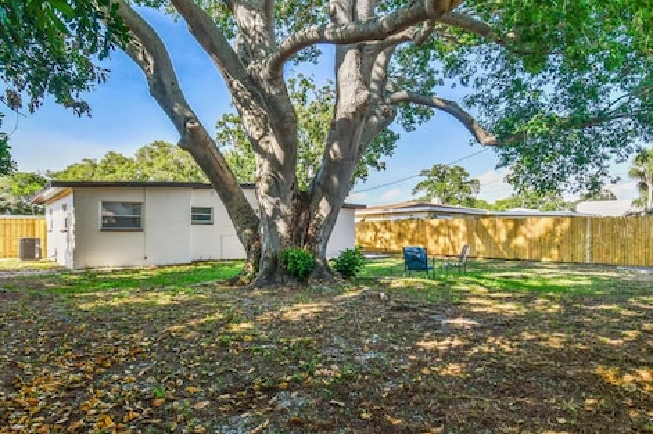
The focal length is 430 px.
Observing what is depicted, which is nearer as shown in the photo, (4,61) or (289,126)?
(4,61)

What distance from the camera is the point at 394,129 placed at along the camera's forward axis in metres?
15.9

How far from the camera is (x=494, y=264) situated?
1631 centimetres

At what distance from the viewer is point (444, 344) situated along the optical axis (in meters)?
4.96

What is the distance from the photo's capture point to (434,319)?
242 inches

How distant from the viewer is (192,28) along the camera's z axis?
27.6 ft

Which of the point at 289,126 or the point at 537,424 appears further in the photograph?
the point at 289,126

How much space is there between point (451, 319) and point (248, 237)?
5325 millimetres

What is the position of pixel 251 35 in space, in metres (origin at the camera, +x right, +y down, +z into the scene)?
(-1.51, -3.65, 8.94)

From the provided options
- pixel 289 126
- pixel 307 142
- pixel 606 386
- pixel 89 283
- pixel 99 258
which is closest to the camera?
pixel 606 386

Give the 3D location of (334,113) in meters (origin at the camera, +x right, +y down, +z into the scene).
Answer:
(0.18, -2.27, 9.65)

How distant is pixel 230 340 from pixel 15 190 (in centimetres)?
3233

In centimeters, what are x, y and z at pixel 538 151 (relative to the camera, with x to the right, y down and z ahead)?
(524, -159, 1076)

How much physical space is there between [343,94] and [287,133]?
167 cm

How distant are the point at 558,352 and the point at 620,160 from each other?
999cm

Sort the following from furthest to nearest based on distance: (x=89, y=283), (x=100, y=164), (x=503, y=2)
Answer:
(x=100, y=164)
(x=89, y=283)
(x=503, y=2)

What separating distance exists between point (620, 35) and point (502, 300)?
6.37 meters

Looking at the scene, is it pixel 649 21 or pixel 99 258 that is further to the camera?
pixel 99 258

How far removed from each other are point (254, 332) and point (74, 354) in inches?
79.0

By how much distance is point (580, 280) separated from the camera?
35.6 feet

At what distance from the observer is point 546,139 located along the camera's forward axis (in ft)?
33.9

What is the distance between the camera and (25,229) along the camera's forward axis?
68.5 feet

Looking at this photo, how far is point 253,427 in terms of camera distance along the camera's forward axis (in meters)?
3.06
